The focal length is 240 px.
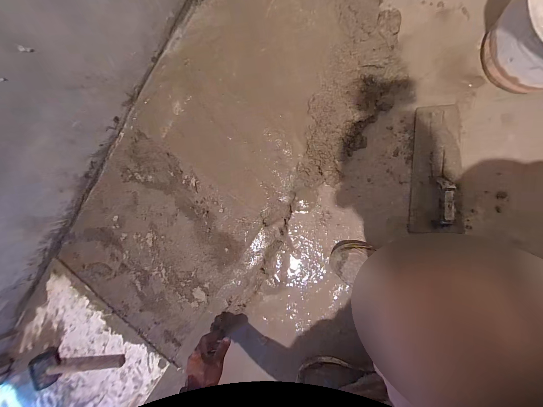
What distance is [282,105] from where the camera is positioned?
0.586 m

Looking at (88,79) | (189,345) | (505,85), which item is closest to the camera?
(505,85)

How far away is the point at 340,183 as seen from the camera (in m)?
0.607

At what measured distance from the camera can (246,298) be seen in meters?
0.648

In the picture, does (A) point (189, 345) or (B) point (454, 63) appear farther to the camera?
(A) point (189, 345)

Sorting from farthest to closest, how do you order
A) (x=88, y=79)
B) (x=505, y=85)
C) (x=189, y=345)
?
(x=189, y=345) > (x=88, y=79) > (x=505, y=85)

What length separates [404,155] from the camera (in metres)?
0.579

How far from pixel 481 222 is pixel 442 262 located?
0.139m

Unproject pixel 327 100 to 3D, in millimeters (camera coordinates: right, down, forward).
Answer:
(138, -256, 582)

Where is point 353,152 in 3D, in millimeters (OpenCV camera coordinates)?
(209, -130, 600)

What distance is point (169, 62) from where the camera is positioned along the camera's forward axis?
657 millimetres

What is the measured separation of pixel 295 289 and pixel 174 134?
548mm

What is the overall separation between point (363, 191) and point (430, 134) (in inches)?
7.83

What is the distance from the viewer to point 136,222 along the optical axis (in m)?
0.703

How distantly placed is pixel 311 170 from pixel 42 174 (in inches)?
26.18

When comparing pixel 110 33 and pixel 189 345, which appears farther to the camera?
pixel 189 345

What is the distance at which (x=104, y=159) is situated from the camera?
0.703 m

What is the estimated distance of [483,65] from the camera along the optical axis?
21.07 inches

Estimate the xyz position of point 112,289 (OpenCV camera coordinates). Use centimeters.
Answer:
(-47.6, 25.8, 70.6)

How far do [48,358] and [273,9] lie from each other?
1196 millimetres

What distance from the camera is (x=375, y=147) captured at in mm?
593

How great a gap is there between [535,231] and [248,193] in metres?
0.661
